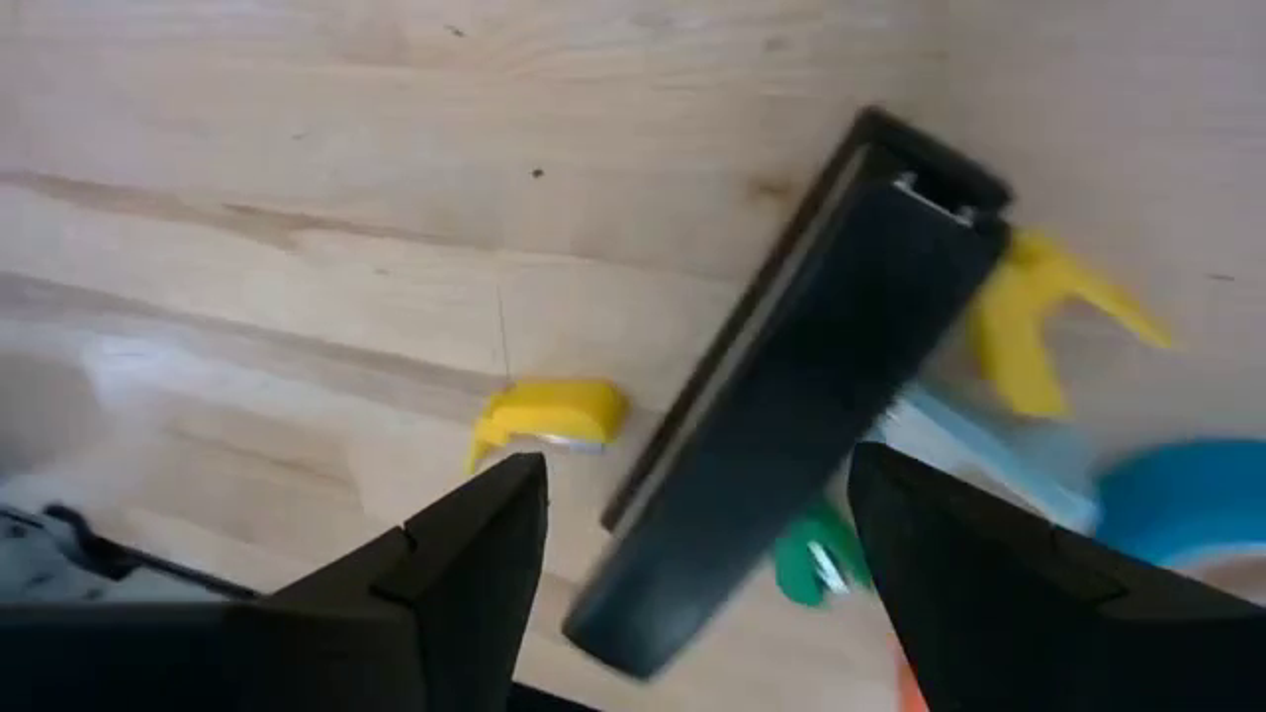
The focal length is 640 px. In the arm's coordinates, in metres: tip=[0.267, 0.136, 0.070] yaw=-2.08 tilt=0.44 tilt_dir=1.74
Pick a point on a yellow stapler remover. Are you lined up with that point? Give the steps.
Yellow stapler remover: pixel (560, 412)
Where the gripper would land: (732, 381)
Gap right in the picture ~ -0.053 m
Gap up in the picture ~ -0.046 m
Picture right, in the arm's axes = (cos(yaw), sin(yaw)) = (cos(-2.08), sin(-2.08)) = (-0.487, -0.873)
Picture up, in the arm's axes = (-sin(yaw), cos(yaw)) = (0.873, -0.487)
Move = gap right * picture right + gap up * picture up = -0.053 * (-0.487, -0.873) + (-0.046) * (0.873, -0.487) = (-0.014, 0.069) m
New position = tip + move = (0.267, 0.136) + (-0.014, 0.069) = (0.253, 0.205) m
Length of the move = sqrt((-0.014)**2 + 0.069**2) = 0.070 m
Lined up (within 0.02 m)? 0.070 >= 0.02, so no
